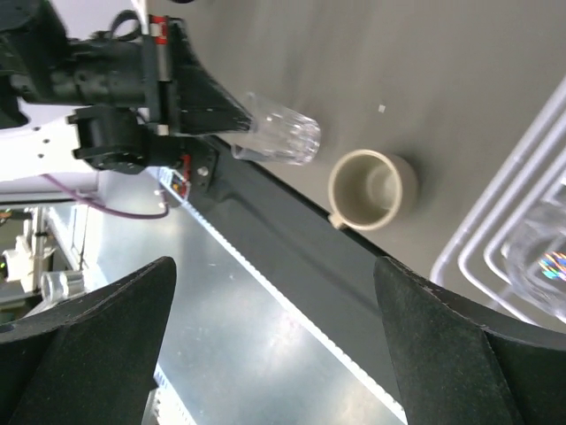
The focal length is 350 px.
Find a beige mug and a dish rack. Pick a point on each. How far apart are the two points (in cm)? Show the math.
Beige mug: at (372, 185), depth ≈ 33.5 cm
Dish rack: at (531, 176), depth ≈ 24.8 cm
Offset across the image ≈ 9.4 cm
Depth offset = 33.5 - 24.8 = 8.7 cm
Straight-line distance = √(offset across the image² + depth offset²) = √(9.4² + 8.7²) = 12.8 cm
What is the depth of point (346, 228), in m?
0.365
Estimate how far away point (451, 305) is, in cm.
9.0
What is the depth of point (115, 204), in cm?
75.8
